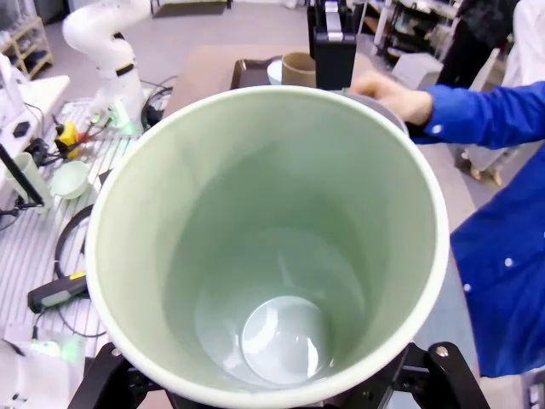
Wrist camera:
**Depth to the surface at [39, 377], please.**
About 0.355 meters

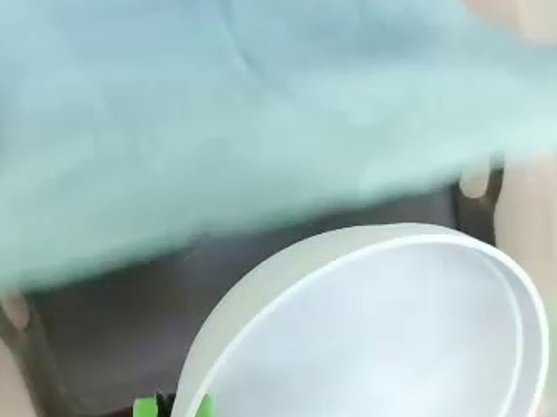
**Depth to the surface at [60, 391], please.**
About 0.401 meters

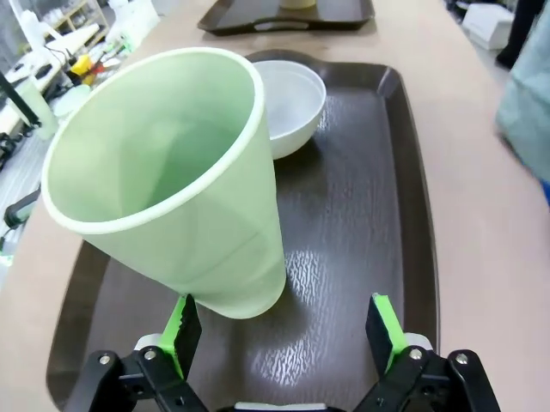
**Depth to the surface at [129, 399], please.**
About 0.086 meters

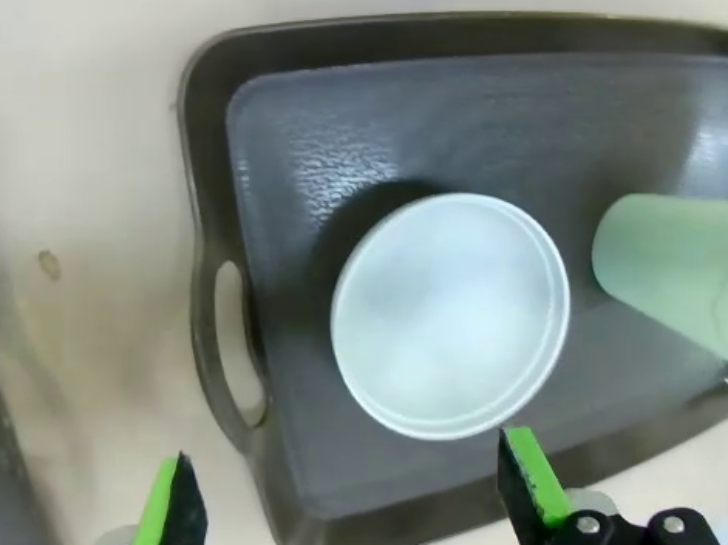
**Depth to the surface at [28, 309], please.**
About 0.250 meters

